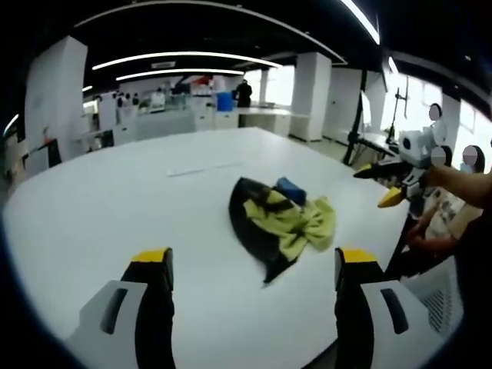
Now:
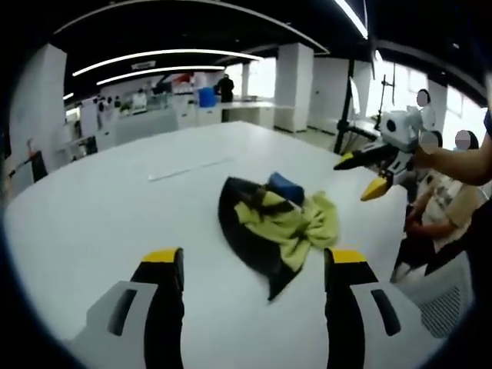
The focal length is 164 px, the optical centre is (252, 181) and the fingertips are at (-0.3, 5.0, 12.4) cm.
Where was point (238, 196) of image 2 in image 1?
[247, 194]
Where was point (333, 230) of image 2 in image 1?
[328, 230]
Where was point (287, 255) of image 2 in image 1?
[284, 247]
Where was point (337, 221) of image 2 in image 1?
[334, 224]
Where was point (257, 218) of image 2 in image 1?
[263, 214]
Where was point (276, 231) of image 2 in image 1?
[277, 226]
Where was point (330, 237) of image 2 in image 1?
[325, 236]
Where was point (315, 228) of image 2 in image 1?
[313, 227]
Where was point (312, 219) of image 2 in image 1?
[310, 219]
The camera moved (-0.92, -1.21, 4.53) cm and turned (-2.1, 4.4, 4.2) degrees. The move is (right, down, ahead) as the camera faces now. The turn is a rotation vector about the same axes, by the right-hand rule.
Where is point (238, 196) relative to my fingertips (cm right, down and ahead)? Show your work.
In image 1: (247, 194)
Lens distortion: small
Without the rotation = (247, 194) rotated by (2.1, -4.4, -4.2) degrees = (235, 189)
Disparity in y = 189 − 196 = -7 px, too small to triangulate
Estimated depth ≈ 31.7 cm
Right of the camera = (x − centre x) × depth ÷ focal length = (238 − 252) × 31.7 ÷ 164 = -2.7 cm
Down from the camera = (y − centre y) × depth ÷ focal length = (196 − 181) × 31.7 ÷ 164 = 2.9 cm
Offset = (right, down, depth) − fingertips = (-2.7, 2.9, 31.7) − (-0.3, 5.0, 12.4) = (-2.4, -2.1, 19.3) cm
Would the fingertips close on that exact spot? no
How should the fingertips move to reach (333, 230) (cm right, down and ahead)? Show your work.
In image 1: (328, 230)
Lens distortion: noticeable, but triangulation still works here
Without the rotation = (328, 230) rotated by (2.1, -4.4, -4.2) degrees = (316, 217)
Disparity in x = 316 − 333 = -17 px
Pixels from centre = 316 − 252 = 64 px
Depth = (focal length × move right − pixels from centre × move ahead) ÷ disparity = (164 × (-0.92) − 64 × 4.53) ÷ (-17) = (-150.88 − 289.92) ÷ (-17) = -440.8 ÷ (-17) = 25.9 cm
Right of the camera ≈ 14.5 cm
Down from the camera ≈ 8.7 cm
Offset = (right, down, depth) − fingertips = (14.5, 8.7, 25.9) − (-0.3, 5.0, 12.4) = (14.8, 3.7, 13.5) cm
Would the fingertips close on that exact spot? no
